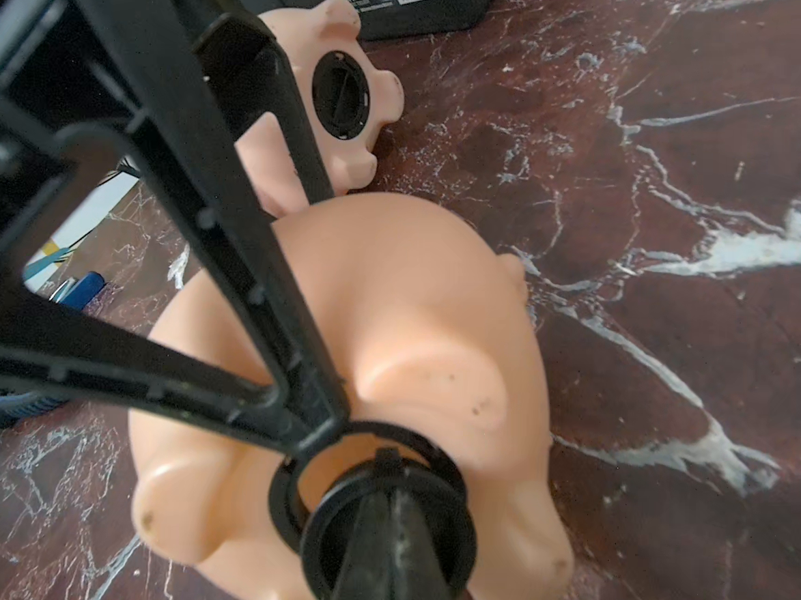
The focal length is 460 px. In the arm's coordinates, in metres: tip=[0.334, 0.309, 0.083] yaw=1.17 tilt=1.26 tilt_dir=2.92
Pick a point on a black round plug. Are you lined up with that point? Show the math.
Black round plug: at (330, 539)
Spot straight below the gripper: (499, 580)
Error right in the image ~ -0.008 m
Error up in the image ~ -0.006 m, ignoring height (the point only appears above the landing spot because of the viewpoint)
Image right, in the arm's axes = (cos(yaw), sin(yaw)) = (cos(1.17), sin(1.17)) = (0.390, 0.921)
Image up, in the arm's axes = (-sin(yaw), cos(yaw)) = (-0.921, 0.390)
Move = error right * image right + error up * image up = -0.008 * (0.390, 0.921) + (-0.006) * (-0.921, 0.390) = (0.002, -0.010) m
Goal = tip + move = (0.334, 0.309) + (0.002, -0.010) = (0.336, 0.299) m
Length of the move = sqrt(0.002**2 + (-0.010)**2) = 0.010 m
Lined up (within 0.02 m)? 0.010 < 0.02, so yes
